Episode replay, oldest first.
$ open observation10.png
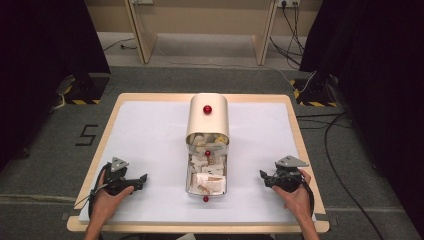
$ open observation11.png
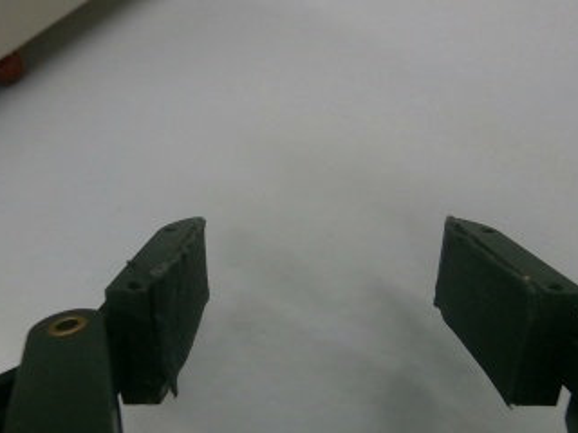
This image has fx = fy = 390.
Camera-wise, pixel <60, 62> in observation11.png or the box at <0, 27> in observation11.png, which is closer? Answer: box at <0, 27> in observation11.png
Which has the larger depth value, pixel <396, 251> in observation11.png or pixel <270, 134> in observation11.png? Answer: pixel <270, 134> in observation11.png
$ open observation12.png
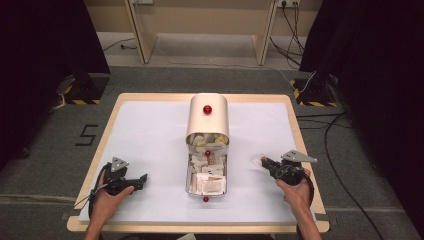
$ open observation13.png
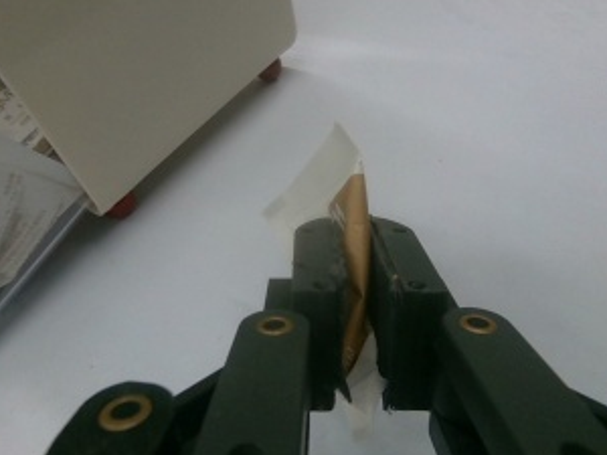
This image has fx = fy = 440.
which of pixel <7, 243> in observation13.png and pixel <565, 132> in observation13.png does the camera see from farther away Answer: pixel <565, 132> in observation13.png
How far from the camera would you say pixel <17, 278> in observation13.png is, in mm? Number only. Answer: 170
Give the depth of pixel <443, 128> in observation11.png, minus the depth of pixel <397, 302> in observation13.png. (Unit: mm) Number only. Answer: 81
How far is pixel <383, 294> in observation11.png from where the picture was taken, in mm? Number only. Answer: 119
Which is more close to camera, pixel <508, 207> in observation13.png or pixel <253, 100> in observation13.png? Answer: pixel <508, 207> in observation13.png
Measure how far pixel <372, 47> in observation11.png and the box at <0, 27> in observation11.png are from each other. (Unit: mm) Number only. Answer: 151
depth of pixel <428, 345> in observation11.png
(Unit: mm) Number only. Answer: 112
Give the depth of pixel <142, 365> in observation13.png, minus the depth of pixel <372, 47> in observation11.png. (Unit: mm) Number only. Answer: -27
